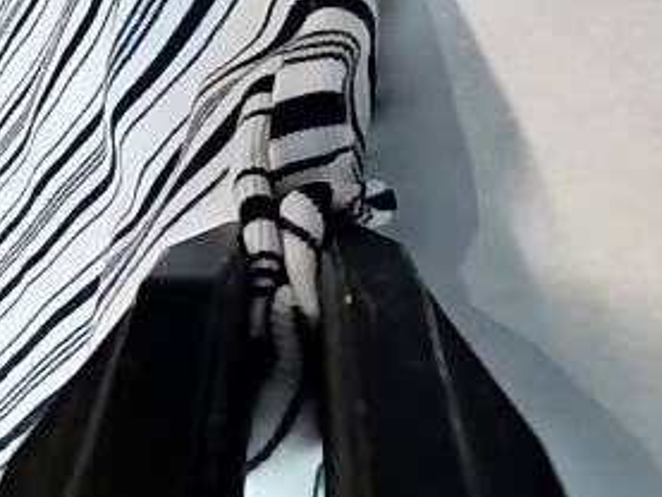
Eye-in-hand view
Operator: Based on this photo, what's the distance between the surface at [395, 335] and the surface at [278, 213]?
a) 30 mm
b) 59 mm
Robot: a
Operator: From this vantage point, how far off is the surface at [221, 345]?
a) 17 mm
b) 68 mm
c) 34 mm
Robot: b
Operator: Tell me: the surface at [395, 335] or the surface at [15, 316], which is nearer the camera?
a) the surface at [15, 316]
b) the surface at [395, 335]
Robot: b
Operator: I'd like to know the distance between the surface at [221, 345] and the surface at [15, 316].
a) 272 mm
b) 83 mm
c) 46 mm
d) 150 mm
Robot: d
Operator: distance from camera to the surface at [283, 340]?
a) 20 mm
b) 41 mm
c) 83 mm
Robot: c
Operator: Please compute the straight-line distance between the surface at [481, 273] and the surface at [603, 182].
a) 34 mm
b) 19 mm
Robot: b
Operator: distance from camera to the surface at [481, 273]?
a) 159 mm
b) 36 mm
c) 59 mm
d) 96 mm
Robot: d
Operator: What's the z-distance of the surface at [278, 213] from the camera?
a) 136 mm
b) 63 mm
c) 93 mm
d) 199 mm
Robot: c
